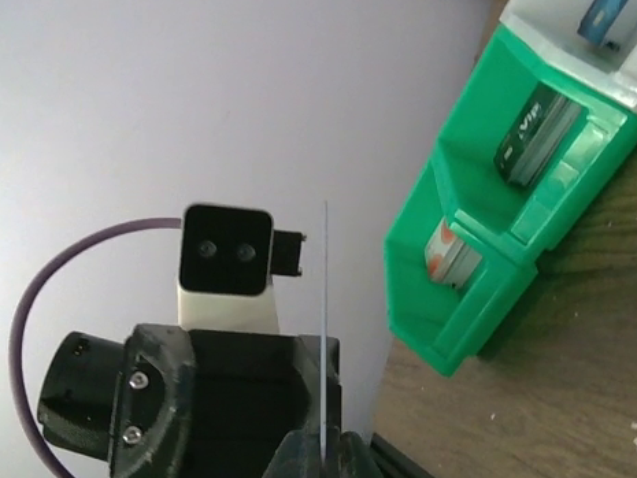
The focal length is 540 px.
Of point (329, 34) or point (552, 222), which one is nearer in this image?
point (552, 222)

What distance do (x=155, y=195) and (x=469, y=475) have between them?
1.707 feet

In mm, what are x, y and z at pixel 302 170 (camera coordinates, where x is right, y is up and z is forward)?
(-23, 96, 762)

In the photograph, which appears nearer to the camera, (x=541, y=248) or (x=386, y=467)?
(x=541, y=248)

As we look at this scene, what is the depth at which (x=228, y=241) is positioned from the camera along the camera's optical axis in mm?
252

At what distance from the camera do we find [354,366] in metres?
0.739

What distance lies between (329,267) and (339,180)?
0.126 meters

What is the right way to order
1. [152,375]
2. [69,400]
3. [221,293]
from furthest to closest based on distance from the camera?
[69,400] > [221,293] > [152,375]

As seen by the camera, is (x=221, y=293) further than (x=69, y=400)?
No

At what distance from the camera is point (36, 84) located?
0.707 m

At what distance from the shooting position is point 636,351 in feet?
0.972

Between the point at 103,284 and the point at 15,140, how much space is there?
0.713 ft

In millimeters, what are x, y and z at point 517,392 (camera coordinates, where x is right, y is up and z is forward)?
(148, -114, 390)

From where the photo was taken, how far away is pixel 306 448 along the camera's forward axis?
0.084 m

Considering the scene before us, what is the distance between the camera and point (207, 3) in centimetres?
76.5

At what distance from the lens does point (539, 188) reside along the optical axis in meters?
0.371

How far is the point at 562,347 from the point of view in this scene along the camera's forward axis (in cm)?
35.9

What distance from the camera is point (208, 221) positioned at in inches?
9.85

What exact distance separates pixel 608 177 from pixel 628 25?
128 mm

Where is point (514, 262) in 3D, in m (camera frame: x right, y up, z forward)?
(0.142, -0.017, 0.388)

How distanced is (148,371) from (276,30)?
2.202 ft

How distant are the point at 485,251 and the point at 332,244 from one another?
1.217 feet

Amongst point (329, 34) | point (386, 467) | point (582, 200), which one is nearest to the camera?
point (582, 200)
